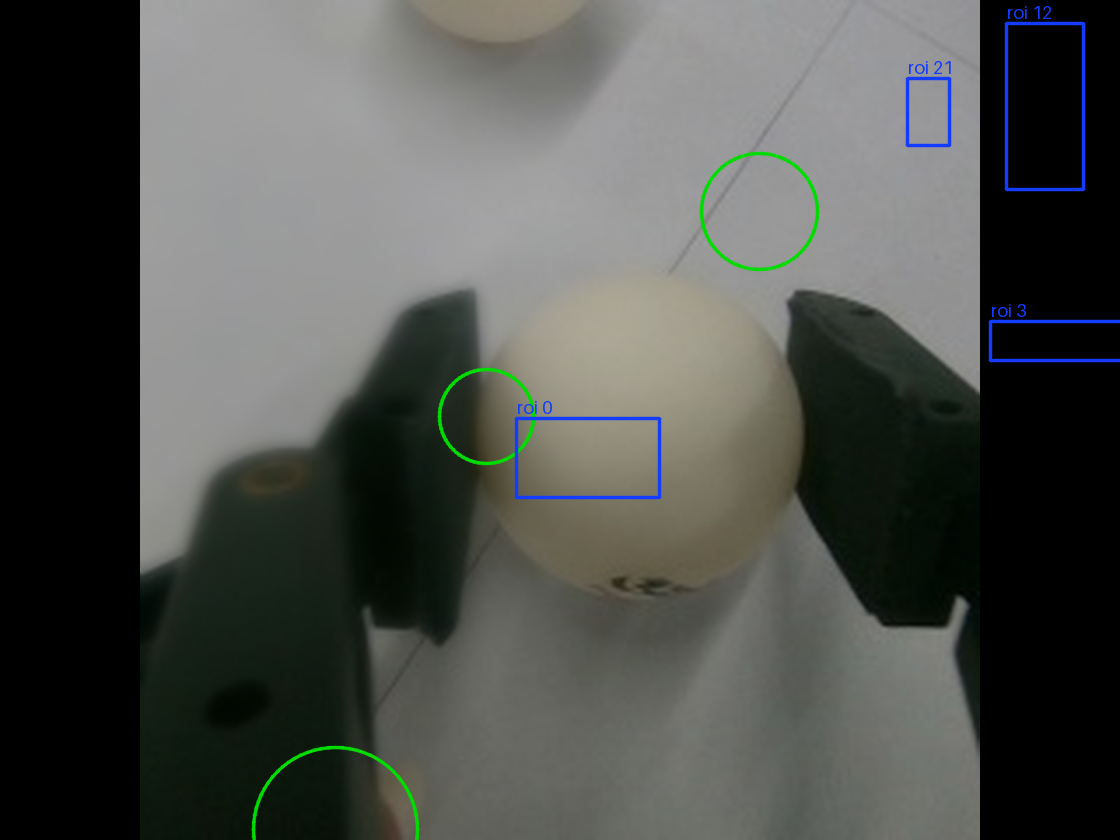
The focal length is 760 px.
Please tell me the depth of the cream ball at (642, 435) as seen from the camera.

Maybe 8.4 cm.

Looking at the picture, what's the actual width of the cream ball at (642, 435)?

Close to 3.9 cm.

